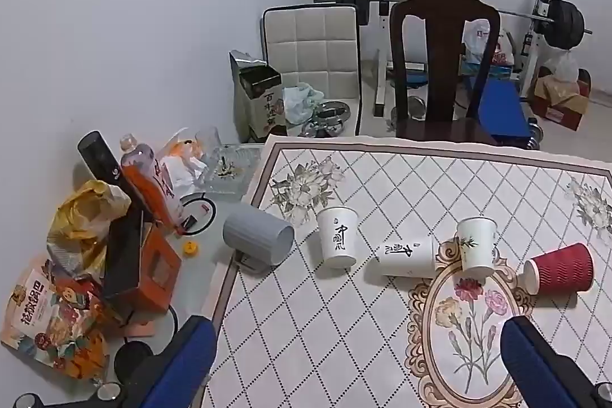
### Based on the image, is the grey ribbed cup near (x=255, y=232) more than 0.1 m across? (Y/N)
N.

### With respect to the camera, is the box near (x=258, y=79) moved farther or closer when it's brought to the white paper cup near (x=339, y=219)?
Closer.

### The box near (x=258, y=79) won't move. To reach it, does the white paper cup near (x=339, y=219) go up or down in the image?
Up.

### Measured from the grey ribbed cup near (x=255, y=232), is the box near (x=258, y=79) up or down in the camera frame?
Up.

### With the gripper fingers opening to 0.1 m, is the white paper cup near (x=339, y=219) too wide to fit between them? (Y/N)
N.

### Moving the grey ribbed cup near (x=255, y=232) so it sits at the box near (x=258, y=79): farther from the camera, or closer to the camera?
Farther.

